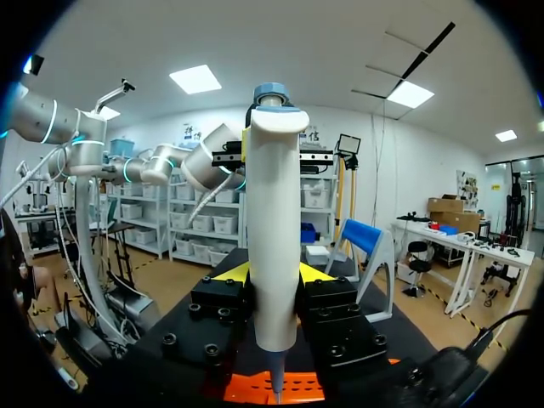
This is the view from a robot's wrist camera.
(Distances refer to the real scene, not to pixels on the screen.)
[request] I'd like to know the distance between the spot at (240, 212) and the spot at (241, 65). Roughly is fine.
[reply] It comes to 1.9 meters.
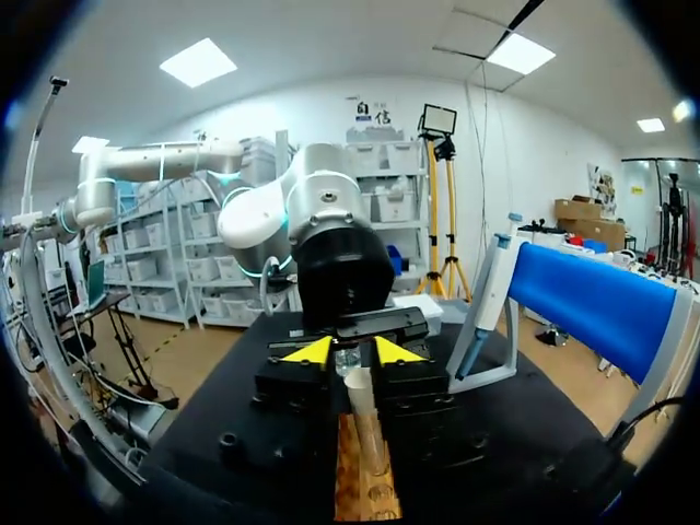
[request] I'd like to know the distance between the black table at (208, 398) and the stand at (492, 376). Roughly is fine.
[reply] It comes to 0.5 meters.
